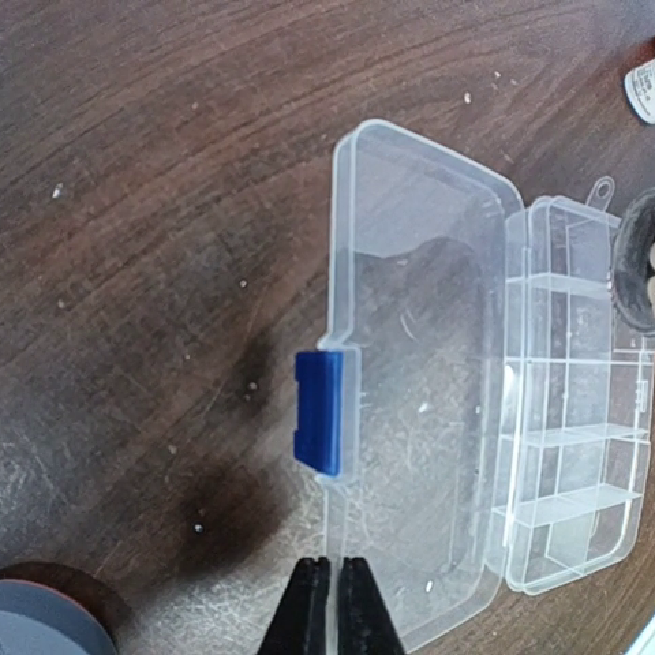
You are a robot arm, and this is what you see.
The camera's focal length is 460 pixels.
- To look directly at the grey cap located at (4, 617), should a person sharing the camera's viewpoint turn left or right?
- Left
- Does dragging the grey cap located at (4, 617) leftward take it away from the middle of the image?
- Yes
